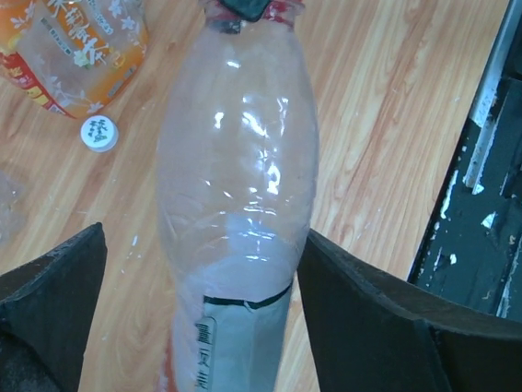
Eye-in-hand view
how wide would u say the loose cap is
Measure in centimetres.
3 centimetres.
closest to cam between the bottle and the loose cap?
The bottle.
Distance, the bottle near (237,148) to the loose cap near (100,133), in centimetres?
25 centimetres.
